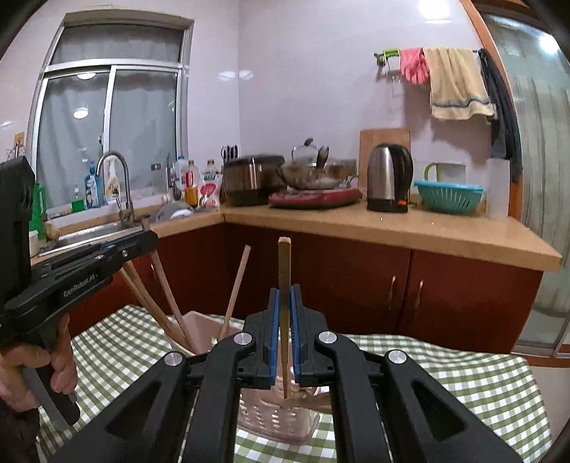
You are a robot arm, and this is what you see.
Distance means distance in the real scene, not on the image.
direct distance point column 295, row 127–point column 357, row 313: 1.100 m
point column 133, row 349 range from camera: 0.356 m
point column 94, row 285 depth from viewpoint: 0.095 m
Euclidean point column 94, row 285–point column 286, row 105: 1.437 m
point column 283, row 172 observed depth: 0.910 m
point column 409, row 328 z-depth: 0.492 m
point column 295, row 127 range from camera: 1.263 m
